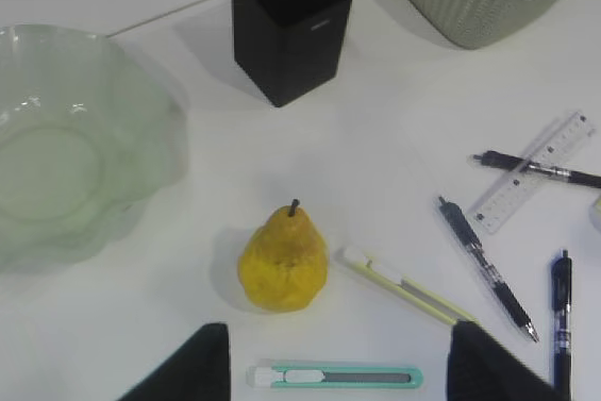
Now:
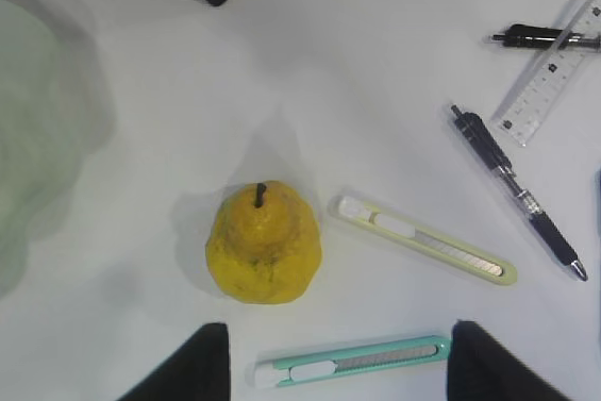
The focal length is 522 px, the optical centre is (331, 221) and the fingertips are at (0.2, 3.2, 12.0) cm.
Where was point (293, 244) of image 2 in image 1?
[308, 256]
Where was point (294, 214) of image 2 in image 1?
[312, 235]
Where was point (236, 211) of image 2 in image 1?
[274, 218]
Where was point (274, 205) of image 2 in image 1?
[301, 219]
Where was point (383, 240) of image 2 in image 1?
[374, 286]
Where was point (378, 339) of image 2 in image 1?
[362, 363]
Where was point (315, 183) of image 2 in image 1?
[327, 235]
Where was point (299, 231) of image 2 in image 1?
[314, 249]
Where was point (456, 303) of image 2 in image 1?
[429, 345]
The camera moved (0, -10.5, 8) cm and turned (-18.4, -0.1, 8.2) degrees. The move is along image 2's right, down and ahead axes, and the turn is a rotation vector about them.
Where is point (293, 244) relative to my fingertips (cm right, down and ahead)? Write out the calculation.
Same point in image 1: (308, 256)
Lens distortion: small
Without the rotation = (308, 256) rotated by (18.4, 0.1, -8.2) degrees = (301, 89)
Shift in y = 89 - 244 = -155 px
Pixels from centre = 89 - 221 = -132 px
Depth = (focal length * move down - pixels from centre * move ahead) / shift = (522 * (-10.5) - (-132) * 8) / (-155) = (-5481 - (-1056)) / (-155) = -4425 / (-155) = 28.5 cm
Right of the camera = (x - centre x) * depth / focal length = (293 - 331) * 28.5 / 522 = -2.1 cm
Down from the camera = (y - centre y) * depth / focal length = (244 - 221) * 28.5 / 522 = 1.3 cm
Offset = (right, down, depth) - fingertips = (-2.1, 1.3, 28.5) - (0.2, 3.2, 12.0) = (-2.3, -1.9, 16.5) cm
Between the fingers? no
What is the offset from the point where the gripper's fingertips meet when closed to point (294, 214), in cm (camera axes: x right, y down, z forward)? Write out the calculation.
Same point in image 1: (312, 235)
Lens distortion: small
Without the rotation = (312, 235) rotated by (18.4, 0.1, -8.2) degrees = (302, 66)
Shift in y = 66 - 214 = -148 px
Pixels from centre = 66 - 221 = -155 px
Depth = (focal length * move down - pixels from centre * move ahead) / shift = (522 * (-10.5) - (-155) * 8) / (-148) = (-5481 - (-1240)) / (-148) = -4241 / (-148) = 28.7 cm
Right of the camera = (x - centre x) * depth / focal length = (294 - 331) * 28.7 / 522 = -2.0 cm
Down from the camera = (y - centre y) * depth / focal length = (214 - 221) * 28.7 / 522 = -0.4 cm
Offset = (right, down, depth) - fingertips = (-2.0, -0.4, 28.7) - (0.2, 3.2, 12.0) = (-2.2, -3.6, 16.7) cm
Between the fingers? no
